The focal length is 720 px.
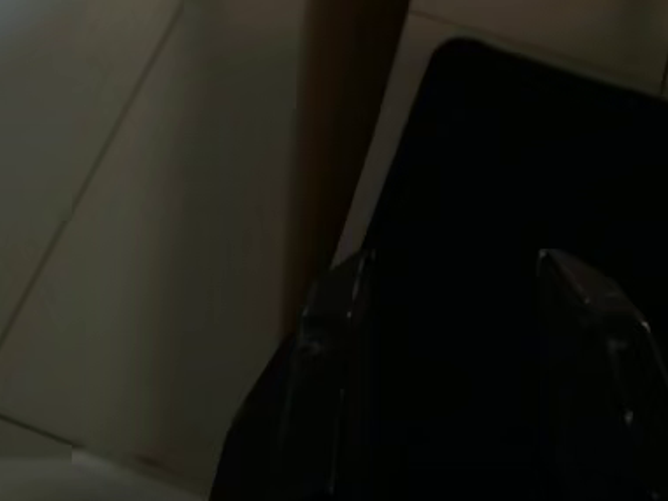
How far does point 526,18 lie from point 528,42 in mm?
31

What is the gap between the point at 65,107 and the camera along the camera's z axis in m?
0.866

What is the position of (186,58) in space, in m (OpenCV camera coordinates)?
(-0.180, -0.237, 0.888)

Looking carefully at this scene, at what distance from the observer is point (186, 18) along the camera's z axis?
90.1cm

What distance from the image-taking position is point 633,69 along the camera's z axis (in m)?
0.777

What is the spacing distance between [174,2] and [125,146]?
207 millimetres

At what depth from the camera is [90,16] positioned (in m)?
0.919

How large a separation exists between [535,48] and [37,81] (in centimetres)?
58.8

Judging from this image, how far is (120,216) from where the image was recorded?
82.3 cm

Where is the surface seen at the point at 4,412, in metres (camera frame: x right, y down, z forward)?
(-0.314, 0.154, 0.741)

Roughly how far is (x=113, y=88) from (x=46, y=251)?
0.684ft

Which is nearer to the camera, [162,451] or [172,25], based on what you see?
[162,451]

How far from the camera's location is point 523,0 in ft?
2.649

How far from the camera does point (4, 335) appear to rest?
77.0cm

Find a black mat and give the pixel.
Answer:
(637, 228)

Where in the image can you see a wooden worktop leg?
[365,16]

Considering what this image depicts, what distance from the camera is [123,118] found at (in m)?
0.858
